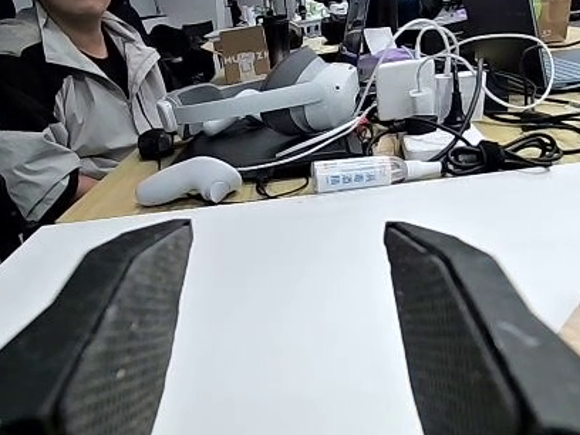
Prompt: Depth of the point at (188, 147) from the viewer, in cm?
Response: That's 67.7 cm.

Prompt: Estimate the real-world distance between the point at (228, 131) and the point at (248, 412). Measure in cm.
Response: My estimate is 51.7 cm.

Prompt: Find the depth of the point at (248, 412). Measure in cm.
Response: 23.5 cm, roughly.

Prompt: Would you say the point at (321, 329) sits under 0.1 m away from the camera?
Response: No

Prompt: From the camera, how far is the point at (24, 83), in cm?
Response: Looks like 85.8 cm.

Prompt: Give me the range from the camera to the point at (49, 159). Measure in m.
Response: I'd estimate 0.858 m.

